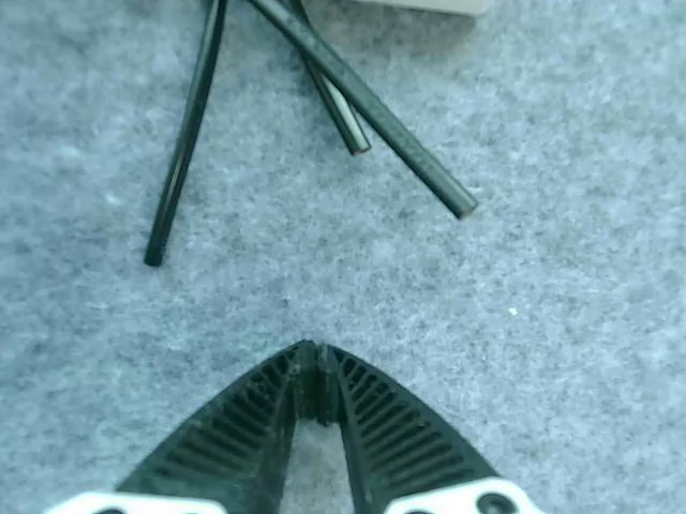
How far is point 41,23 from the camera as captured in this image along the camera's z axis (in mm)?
113

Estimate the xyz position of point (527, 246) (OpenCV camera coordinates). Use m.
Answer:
(0.046, -0.003, 0.128)

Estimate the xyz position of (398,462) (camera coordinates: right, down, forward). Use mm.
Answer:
(7, 36, 84)

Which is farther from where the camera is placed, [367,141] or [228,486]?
[367,141]

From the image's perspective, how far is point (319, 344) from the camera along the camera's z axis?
12.2 cm

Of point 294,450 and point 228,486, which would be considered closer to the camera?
point 228,486

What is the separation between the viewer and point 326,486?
12.3cm

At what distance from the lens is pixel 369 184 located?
12.3cm

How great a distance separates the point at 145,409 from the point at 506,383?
9.2 centimetres

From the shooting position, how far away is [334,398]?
0.350 ft

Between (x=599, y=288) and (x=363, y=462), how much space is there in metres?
0.084

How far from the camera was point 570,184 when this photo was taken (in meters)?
0.129

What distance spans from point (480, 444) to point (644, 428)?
4.7 centimetres

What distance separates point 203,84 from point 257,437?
8.1cm

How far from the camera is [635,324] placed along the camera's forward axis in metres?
0.132

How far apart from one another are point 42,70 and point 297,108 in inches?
2.36

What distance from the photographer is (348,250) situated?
0.123m

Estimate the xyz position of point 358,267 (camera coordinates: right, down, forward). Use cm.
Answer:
(0.1, 0.3, 12.3)

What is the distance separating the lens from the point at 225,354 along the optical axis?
120 millimetres

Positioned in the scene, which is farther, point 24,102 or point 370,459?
point 24,102
